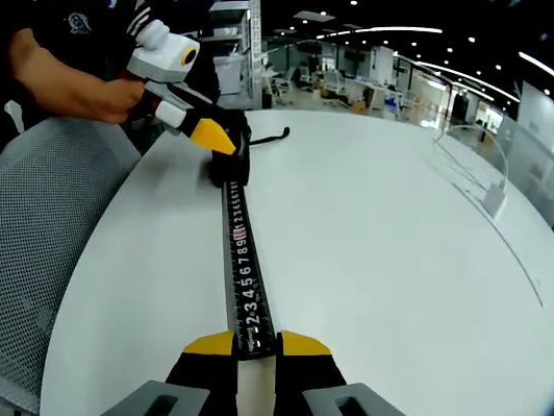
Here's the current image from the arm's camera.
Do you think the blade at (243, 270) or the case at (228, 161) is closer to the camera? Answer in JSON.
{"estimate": "blade"}
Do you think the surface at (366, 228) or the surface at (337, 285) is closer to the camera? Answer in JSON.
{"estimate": "surface at (337, 285)"}
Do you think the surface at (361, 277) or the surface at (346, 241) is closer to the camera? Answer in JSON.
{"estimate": "surface at (361, 277)"}
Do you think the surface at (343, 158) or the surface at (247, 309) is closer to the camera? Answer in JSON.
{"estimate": "surface at (247, 309)"}
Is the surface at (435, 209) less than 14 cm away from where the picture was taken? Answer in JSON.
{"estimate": false}
